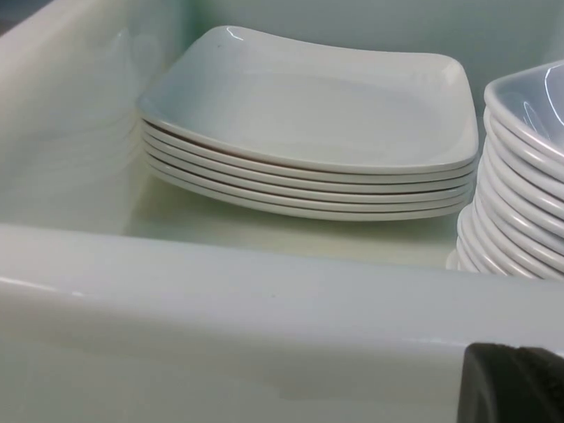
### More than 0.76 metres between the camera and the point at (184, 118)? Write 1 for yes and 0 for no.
0

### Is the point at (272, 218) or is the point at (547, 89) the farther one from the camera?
The point at (272, 218)

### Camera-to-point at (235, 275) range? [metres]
Around 0.150 metres

